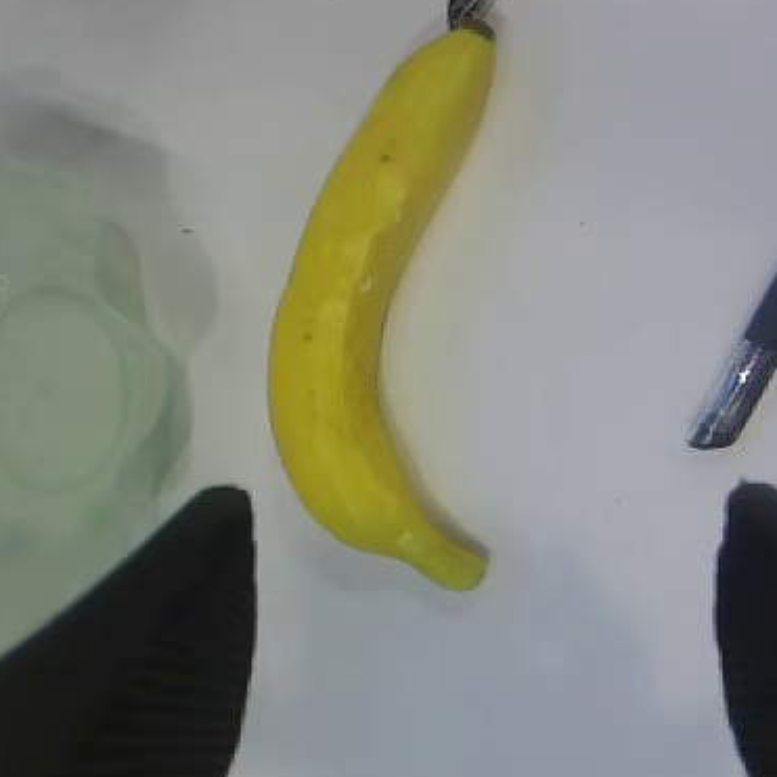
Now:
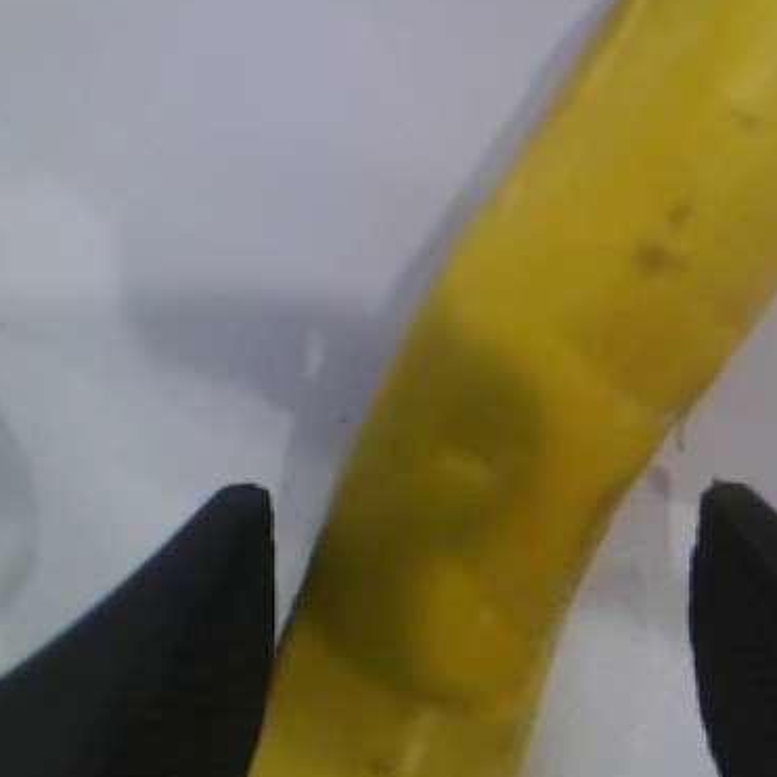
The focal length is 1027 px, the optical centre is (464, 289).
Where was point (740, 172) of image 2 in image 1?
[410, 131]
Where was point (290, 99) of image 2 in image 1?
[313, 124]
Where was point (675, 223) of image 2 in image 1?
[392, 146]
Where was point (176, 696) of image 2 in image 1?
on the gripper
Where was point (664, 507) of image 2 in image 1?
[434, 267]
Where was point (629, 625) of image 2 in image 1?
[423, 314]
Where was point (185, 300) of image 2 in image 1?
[275, 202]
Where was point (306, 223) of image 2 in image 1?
[317, 170]
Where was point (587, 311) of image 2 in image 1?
[368, 173]
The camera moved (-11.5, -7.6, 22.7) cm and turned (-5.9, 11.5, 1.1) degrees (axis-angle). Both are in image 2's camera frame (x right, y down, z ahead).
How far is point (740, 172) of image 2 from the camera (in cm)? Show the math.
Match in image 1: (410, 131)
Lens distortion: small
With the camera's turn undone = (410, 131) rotated by (5.9, -11.5, -1.1) degrees = (190, 16)
Parallax in x = 190 - 740 = -550 px
Pixels from centre = 190 - 464 = -274 px
Depth = (focal length * move right - pixels from centre * move ahead) / parallax = (1027 * (-11.5) - (-274) * 22.7) / (-550) = (-11810.5 - (-6219.8)) / (-550) = -5590.7 / (-550) = 10.2 cm
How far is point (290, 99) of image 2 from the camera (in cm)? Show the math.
Match in image 1: (313, 124)
Lens distortion: small
With the camera's turn undone = (313, 124) rotated by (5.9, -11.5, -1.1) degrees = (82, 6)
Parallax in x = 82 - 290 = -208 px
Pixels from centre = 82 - 464 = -382 px
Depth = (focal length * move right - pixels from centre * move ahead) / parallax = (1027 * (-11.5) - (-382) * 22.7) / (-208) = (-11810.5 - (-8671.4)) / (-208) = -3139.1 / (-208) = 15.1 cm
